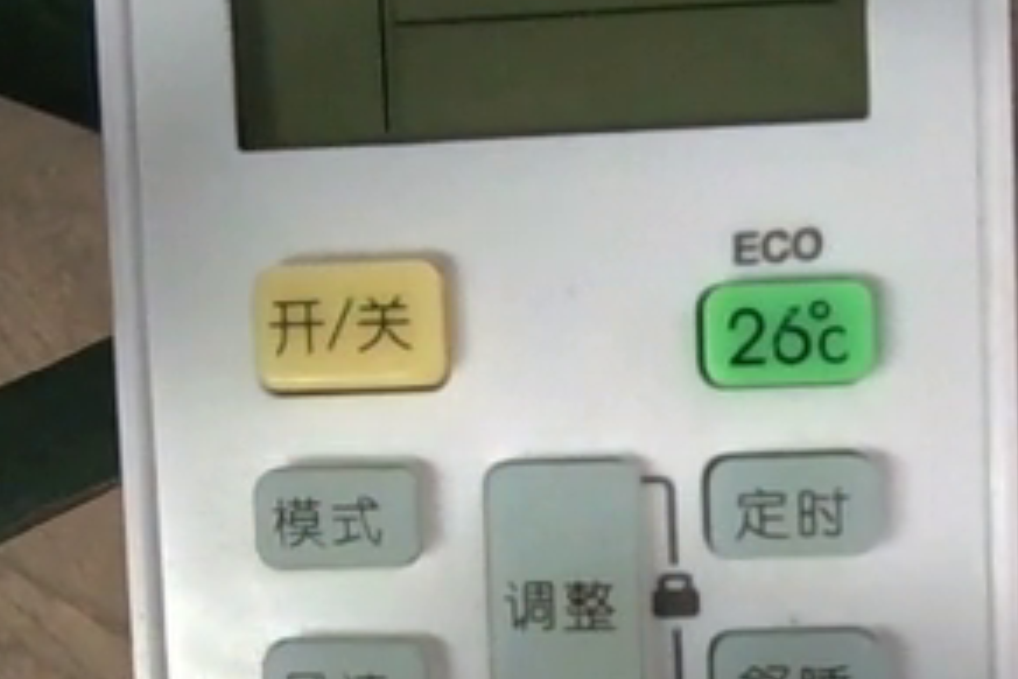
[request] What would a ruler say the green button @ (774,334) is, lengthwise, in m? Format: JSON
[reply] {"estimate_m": 0.010}
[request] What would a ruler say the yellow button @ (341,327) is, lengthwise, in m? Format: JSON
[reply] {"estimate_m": 0.012}
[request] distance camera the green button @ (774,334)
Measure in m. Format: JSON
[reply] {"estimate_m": 0.082}
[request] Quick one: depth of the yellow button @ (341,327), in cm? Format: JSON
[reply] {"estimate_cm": 8.3}
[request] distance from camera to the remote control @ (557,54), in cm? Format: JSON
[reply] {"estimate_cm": 8.2}
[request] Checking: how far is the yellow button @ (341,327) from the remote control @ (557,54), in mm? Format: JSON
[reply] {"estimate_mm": 21}
